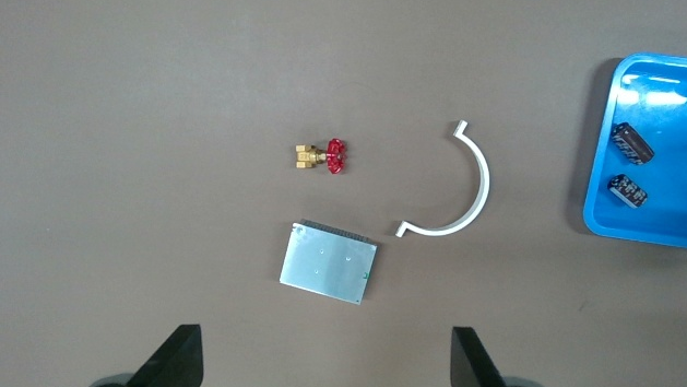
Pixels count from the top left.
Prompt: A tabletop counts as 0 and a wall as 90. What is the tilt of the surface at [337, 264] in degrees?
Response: 1°.

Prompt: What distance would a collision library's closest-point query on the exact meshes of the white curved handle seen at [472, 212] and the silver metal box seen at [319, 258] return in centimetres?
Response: 3.6 centimeters.

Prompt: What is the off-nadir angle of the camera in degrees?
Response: 10°.

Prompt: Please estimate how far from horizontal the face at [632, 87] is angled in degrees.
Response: 1°.

